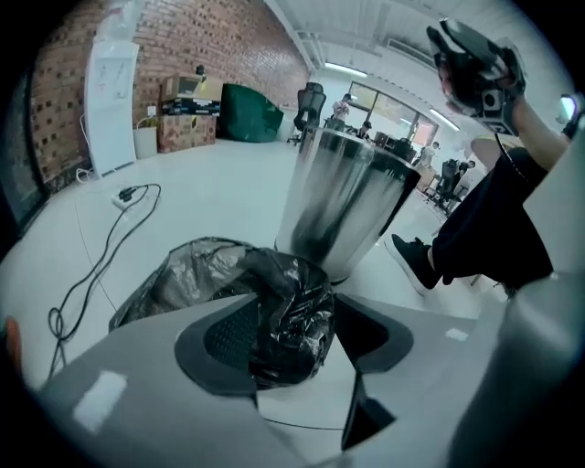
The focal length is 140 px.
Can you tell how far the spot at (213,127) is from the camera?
Estimated at 1.129m.
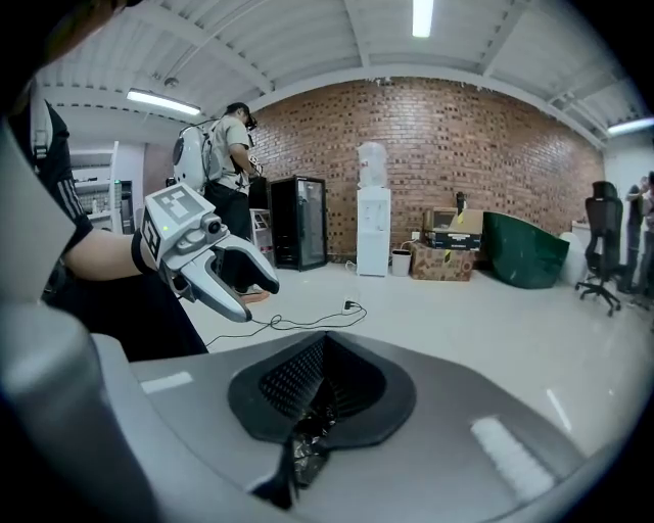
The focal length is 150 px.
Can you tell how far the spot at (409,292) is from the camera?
Estimated at 1.142m.
